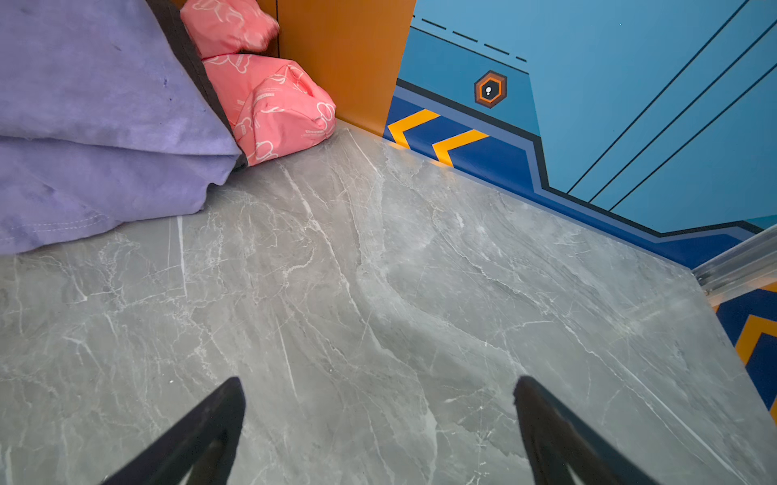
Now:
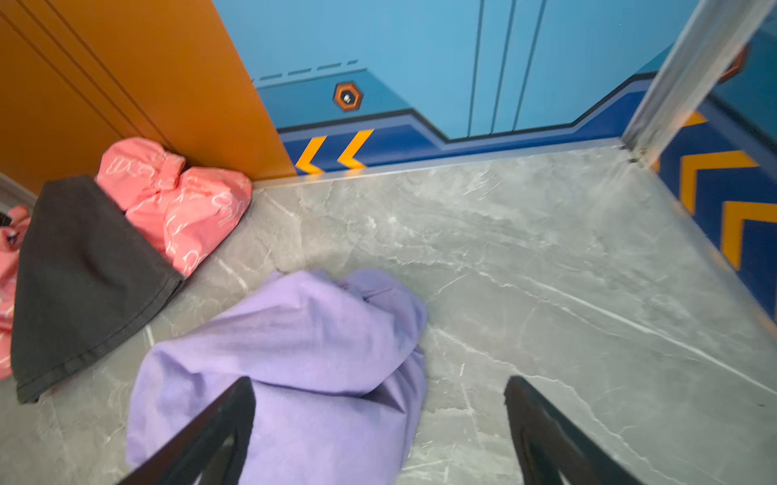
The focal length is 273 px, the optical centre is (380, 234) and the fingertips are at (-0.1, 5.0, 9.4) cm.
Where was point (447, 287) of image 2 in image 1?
[532, 325]
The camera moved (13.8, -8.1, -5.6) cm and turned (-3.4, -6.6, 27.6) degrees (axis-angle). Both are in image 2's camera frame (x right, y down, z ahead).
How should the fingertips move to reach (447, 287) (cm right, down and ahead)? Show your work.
In image 1: (532, 325)
Lens distortion: small
Corrected for the turn = (532, 325) rotated by (3.4, 6.6, -27.6) degrees = (597, 221)
Shift in x = 597 − 447 = 150 px
Pixels from centre = 597 − 380 = 217 px
Depth = (focal length × move right − pixels from centre × move ahead) ÷ shift = (273 × 13.8 − 217 × (-5.6)) ÷ 150 = (3767.4 − (-1215.2)) ÷ 150 = 4982.6 ÷ 150 = 33.2 cm
Right of the camera ≈ 8.3 cm
Down from the camera ≈ 6.1 cm
From the fingertips = (right, down, depth) − fingertips = (8.3, 6.1, 33.2) − (-0.1, 5.0, 9.4) = (8.4, 1.1, 23.8) cm
Between the fingers? no
